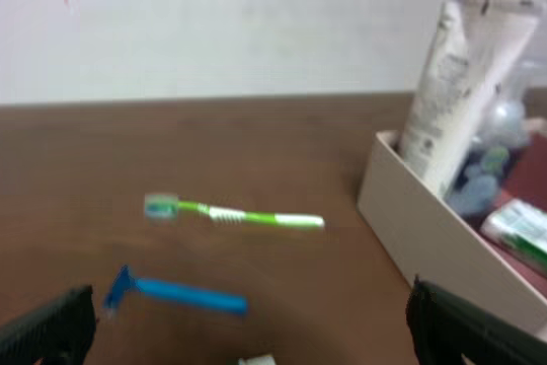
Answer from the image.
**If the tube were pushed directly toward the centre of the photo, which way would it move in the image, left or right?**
left

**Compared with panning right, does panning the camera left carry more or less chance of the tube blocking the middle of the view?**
less

